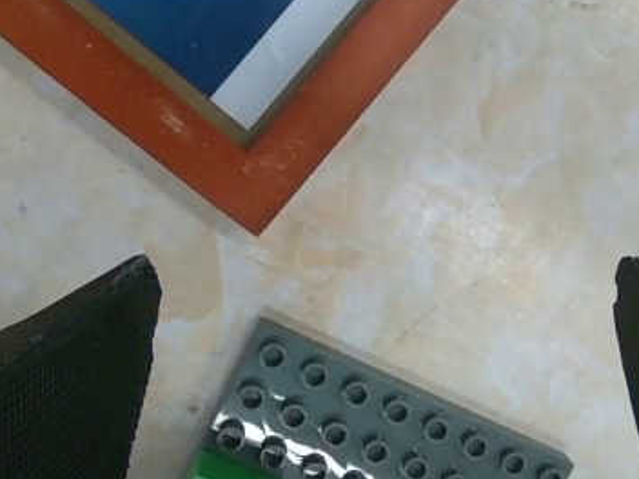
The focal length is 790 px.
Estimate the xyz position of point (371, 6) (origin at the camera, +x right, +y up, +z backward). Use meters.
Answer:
(0.017, 0.077, -0.253)

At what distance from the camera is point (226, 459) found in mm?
281

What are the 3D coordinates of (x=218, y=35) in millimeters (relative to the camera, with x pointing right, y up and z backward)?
(-33, 67, -257)

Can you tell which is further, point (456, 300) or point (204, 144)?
point (456, 300)

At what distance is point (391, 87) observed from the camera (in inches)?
10.63

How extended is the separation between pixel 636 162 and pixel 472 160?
62 mm

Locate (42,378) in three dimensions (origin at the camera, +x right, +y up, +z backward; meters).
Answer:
(-0.035, -0.017, -0.104)

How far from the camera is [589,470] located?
30.1 cm

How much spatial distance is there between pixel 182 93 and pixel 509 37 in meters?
0.115

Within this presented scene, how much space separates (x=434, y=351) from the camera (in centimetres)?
28.8

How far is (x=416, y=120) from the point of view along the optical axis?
0.894 feet

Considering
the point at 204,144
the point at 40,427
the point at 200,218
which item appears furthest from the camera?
the point at 200,218

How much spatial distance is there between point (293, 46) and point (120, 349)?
15.5 centimetres

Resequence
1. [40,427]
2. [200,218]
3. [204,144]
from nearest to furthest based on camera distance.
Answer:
[40,427], [204,144], [200,218]

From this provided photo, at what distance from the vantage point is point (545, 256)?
28.4 cm

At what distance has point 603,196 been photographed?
11.09 inches

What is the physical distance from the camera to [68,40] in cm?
24.7

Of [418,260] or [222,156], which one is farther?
[418,260]

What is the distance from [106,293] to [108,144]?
0.499 feet

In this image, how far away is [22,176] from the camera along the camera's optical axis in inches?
10.59

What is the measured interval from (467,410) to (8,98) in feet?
0.633

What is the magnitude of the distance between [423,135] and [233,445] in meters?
0.126
